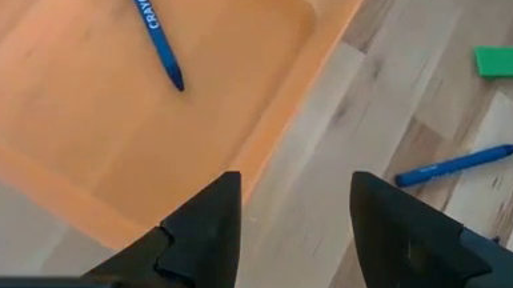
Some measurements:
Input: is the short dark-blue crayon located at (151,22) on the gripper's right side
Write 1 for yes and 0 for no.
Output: 0
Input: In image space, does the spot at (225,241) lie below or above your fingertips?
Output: The spot at (225,241) appears below the fingertips in the frame.
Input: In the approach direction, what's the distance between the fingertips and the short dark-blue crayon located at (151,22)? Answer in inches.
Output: Something like 6.0 in.
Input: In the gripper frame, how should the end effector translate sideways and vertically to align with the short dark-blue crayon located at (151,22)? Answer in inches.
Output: It's 3.0 in to the left and 0.9 in up.
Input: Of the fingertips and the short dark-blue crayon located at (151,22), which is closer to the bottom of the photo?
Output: The fingertips are nearer the bottom of the photo than the short dark-blue crayon located at (151,22).
